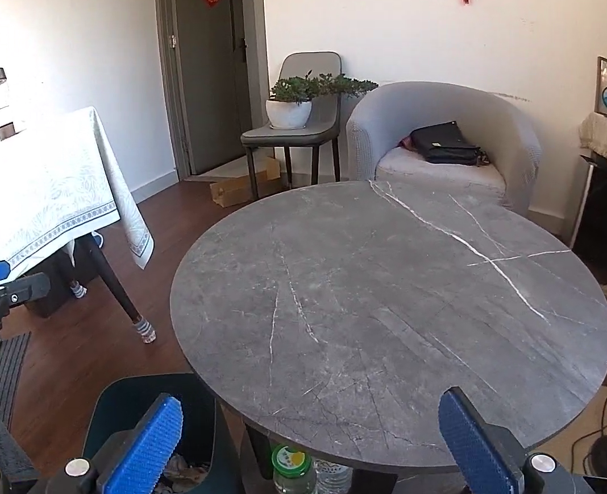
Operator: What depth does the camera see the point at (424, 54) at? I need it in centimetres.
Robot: about 147.2 cm
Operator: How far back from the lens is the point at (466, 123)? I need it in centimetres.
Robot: about 140.6 cm
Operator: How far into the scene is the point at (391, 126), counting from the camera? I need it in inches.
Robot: about 55.1 in
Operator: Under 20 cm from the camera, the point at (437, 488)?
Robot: no
